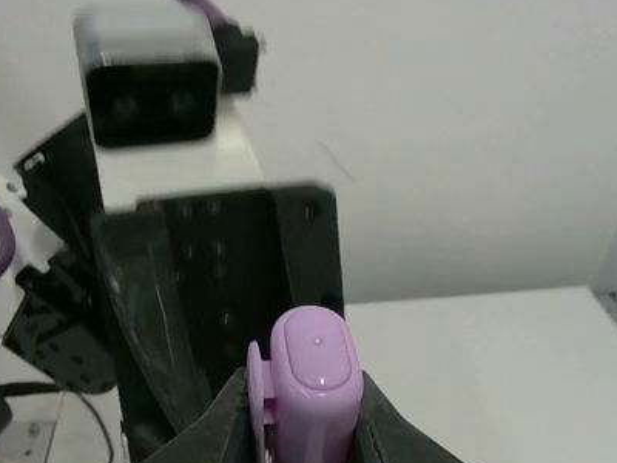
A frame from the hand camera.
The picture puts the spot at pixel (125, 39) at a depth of 18.2cm.
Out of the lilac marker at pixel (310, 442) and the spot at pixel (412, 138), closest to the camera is the lilac marker at pixel (310, 442).
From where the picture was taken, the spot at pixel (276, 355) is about 10.4cm away.
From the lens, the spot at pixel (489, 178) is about 86.0cm away.
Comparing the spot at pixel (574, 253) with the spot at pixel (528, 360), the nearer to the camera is the spot at pixel (528, 360).
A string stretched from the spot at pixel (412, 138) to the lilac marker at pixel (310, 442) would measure 74.4cm.
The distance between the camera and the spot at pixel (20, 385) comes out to 60.2cm.
